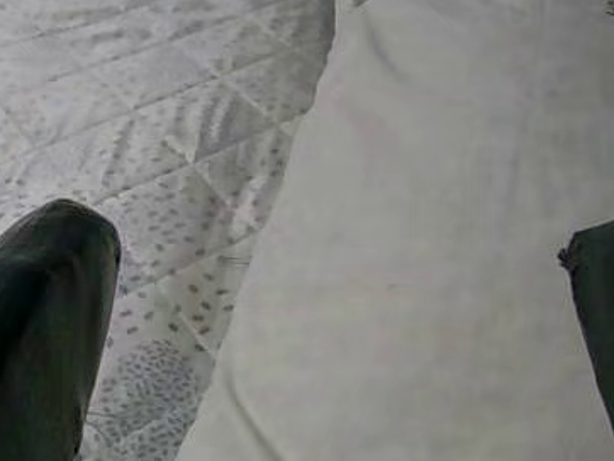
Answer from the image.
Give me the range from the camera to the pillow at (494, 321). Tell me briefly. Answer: Its depth is about 11.6 inches.
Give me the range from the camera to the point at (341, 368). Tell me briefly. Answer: Its depth is about 11.9 inches.
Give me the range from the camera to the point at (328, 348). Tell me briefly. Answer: Its depth is about 12.2 inches.
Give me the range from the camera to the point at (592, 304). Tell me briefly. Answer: Its depth is about 3.9 inches.
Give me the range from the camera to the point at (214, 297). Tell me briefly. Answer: Its depth is about 20.0 inches.
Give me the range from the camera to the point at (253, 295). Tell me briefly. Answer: Its depth is about 14.5 inches.
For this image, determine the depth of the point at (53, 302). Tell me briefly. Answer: Somewhere near 2.9 inches.
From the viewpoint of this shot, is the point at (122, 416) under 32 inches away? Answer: Yes.
